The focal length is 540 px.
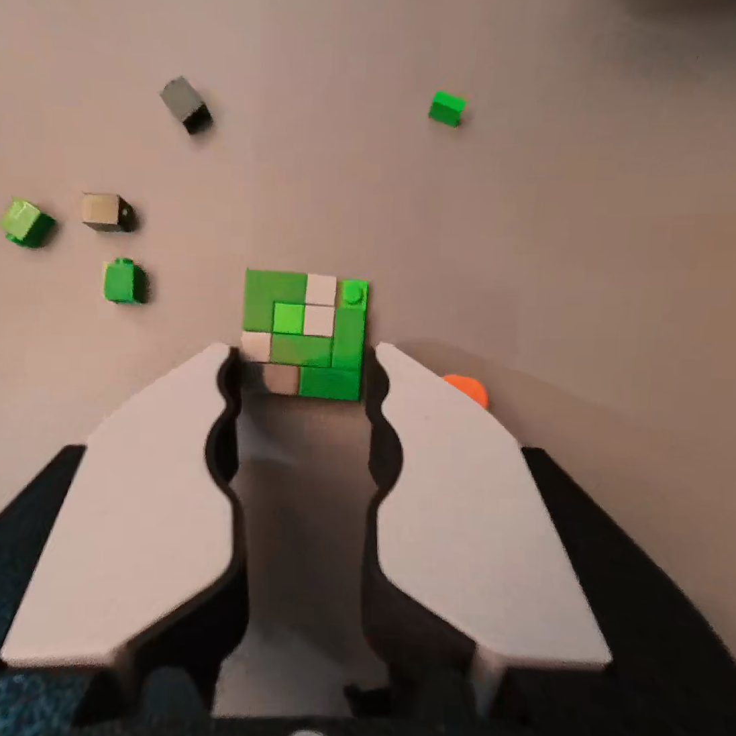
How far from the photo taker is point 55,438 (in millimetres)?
142

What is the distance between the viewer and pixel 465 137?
153 mm

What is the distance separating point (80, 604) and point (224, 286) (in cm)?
9.9

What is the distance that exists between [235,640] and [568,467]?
106 mm

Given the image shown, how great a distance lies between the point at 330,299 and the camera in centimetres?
14.2

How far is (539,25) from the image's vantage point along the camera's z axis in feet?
0.508

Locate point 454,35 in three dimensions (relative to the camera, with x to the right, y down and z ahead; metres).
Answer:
(0.021, -0.089, 0.153)

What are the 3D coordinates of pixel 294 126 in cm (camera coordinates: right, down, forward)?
(-2.2, -6.6, 15.0)

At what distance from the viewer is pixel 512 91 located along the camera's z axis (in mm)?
154

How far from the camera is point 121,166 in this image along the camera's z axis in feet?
0.479

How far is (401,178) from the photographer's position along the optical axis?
151 millimetres

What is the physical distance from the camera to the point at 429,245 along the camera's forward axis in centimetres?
15.1

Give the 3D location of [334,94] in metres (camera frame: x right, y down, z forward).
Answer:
(-0.011, -0.074, 0.151)

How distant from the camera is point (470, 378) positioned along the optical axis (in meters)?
0.150
